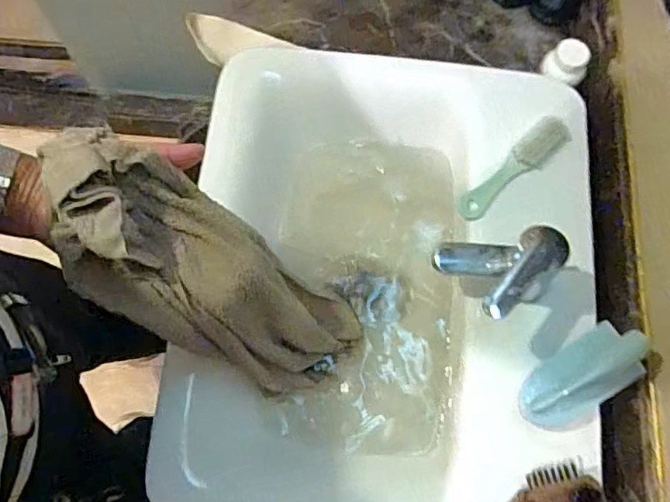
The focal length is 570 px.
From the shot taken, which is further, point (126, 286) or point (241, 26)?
point (241, 26)

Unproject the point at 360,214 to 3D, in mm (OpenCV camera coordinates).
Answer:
(31, -44, 701)

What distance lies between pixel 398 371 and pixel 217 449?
0.688 feet

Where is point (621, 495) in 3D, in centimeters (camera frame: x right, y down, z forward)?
(29.3, 25.0, 58.5)

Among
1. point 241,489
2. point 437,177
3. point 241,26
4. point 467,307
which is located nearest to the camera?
point 241,489

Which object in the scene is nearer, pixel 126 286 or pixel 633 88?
pixel 126 286

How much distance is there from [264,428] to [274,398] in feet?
0.104

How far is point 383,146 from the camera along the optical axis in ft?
2.339

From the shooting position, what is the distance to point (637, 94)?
0.707 meters

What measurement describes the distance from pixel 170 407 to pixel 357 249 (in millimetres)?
275

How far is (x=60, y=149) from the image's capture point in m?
0.419

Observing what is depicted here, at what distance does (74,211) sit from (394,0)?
0.628 m

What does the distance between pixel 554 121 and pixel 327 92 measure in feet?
0.885

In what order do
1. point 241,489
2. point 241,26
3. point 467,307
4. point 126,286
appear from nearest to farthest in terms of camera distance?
point 126,286 → point 241,489 → point 467,307 → point 241,26

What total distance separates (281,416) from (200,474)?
3.97 inches

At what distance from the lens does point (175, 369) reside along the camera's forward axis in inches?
22.13

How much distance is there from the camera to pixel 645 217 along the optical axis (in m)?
0.653

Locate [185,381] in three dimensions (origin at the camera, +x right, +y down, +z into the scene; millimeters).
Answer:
(-147, 128, 564)

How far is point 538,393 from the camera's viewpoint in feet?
1.769

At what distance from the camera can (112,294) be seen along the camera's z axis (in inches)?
17.43

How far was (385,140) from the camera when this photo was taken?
2.338ft

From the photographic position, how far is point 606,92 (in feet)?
2.403

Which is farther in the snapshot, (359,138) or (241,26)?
(241,26)
